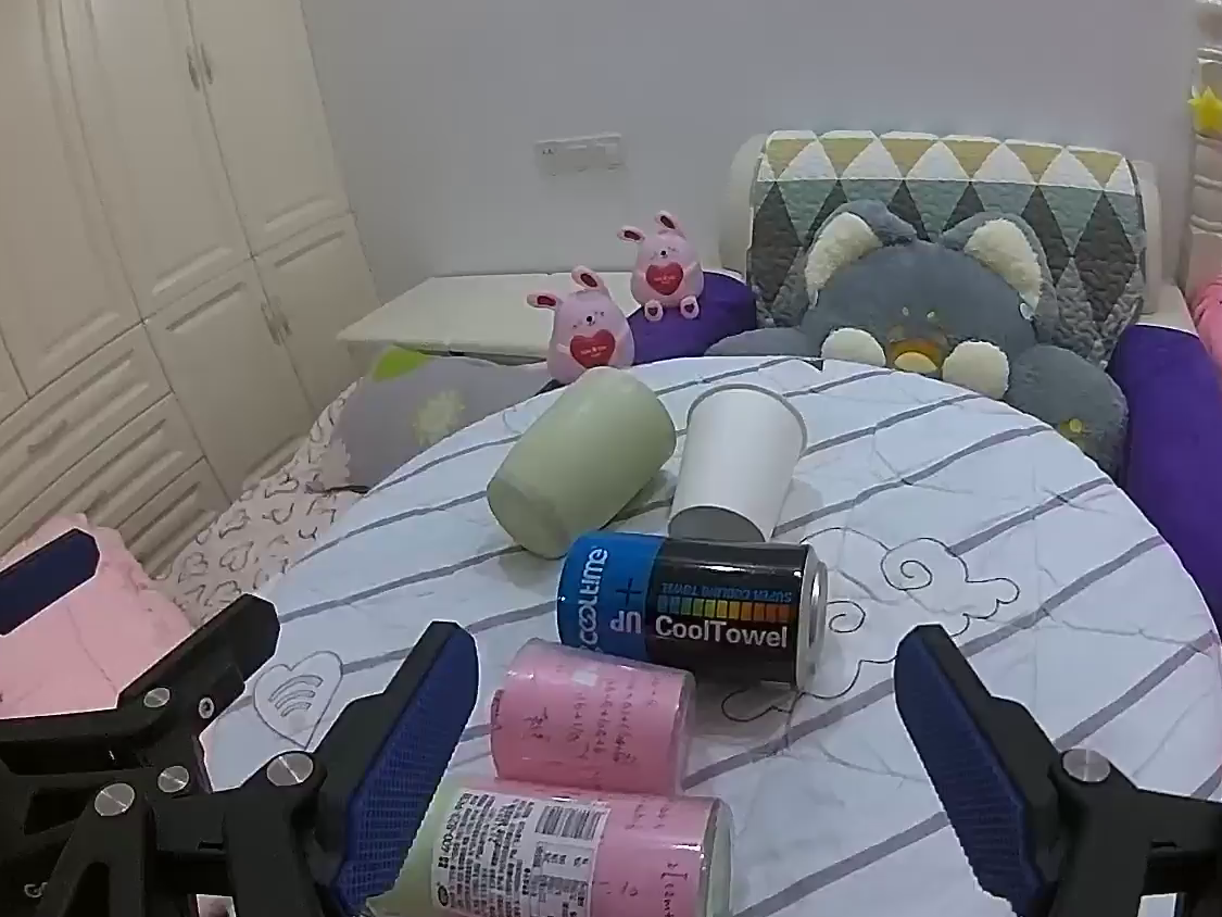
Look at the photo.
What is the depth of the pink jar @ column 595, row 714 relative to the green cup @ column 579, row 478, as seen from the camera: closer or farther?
closer
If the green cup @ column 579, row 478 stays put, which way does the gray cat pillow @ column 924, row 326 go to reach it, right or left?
left
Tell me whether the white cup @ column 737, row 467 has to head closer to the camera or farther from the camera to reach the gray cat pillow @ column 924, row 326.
farther
